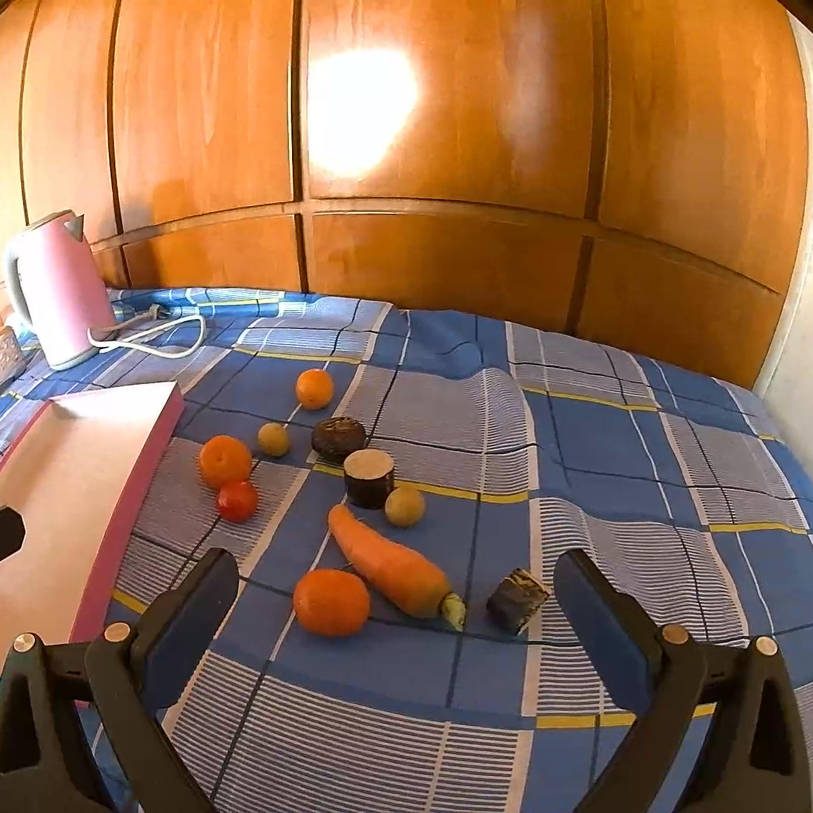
Which side of the dark chunk needs a block so the tomato seen at (236,501) can't slide sideways into it, left or right, from the camera's view? left
Treating the picture as a map oriented with south at the top, which is further south: the mandarin seen at (332,602) or the dark round fruit seen at (339,436)? the dark round fruit
Viewing this image upside down (turned, not mirrored), which side of the carrot is the dark chunk on, left or right? left
If a robot that mixes up left and right were told to grab the one on the right in this view, which of the tomato seen at (236,501) or the cut dark cylinder seen at (369,477) would it grab? the tomato
If a ripple spread out evenly in all directions from the camera, which object would it pass second, the carrot or the dark round fruit seen at (339,436)? the dark round fruit
Under the convention that brightness falls off with distance from the lens in a depth image, which object shows up more dimly, the dark chunk or the dark round fruit seen at (339,436)? the dark round fruit
